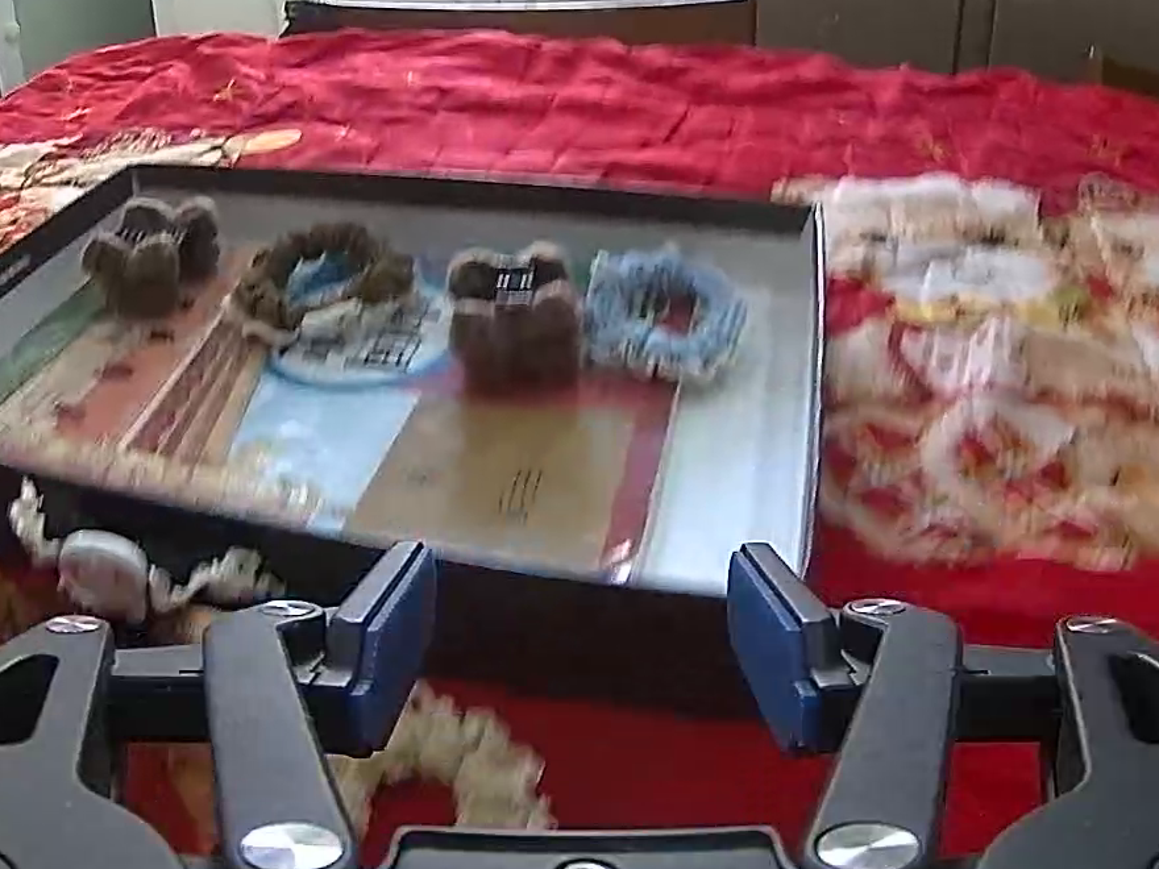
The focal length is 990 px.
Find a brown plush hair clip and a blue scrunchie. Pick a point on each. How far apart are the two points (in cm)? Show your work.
Brown plush hair clip: pixel (512, 307), depth ≈ 31.6 cm
Blue scrunchie: pixel (630, 295), depth ≈ 35.2 cm
Difference across the image ≈ 4.0 cm
Depth difference = 35.2 - 31.6 = 3.6 cm
Distance = sqrt(difference across the image^2 + depth difference^2) = sqrt(4.0^2 + 3.6^2) = 5.4 cm
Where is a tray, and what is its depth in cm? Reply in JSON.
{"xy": [696, 473], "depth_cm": 28.8}
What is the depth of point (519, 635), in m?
0.213
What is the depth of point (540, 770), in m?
0.190
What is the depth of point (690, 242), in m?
0.390
